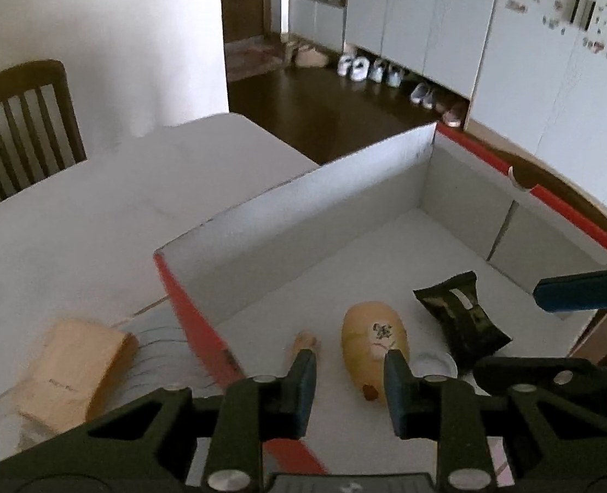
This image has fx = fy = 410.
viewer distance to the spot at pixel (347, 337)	28.2 cm
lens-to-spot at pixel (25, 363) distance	30.7 cm
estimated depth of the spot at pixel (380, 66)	228.0 cm
